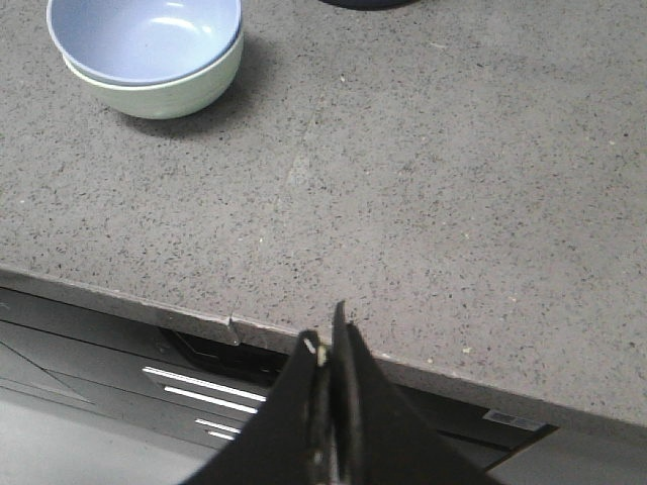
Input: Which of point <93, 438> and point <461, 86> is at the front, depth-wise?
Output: Point <461, 86>.
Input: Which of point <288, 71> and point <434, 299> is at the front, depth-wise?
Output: Point <434, 299>.
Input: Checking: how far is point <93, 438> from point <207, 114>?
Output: 0.911 m.
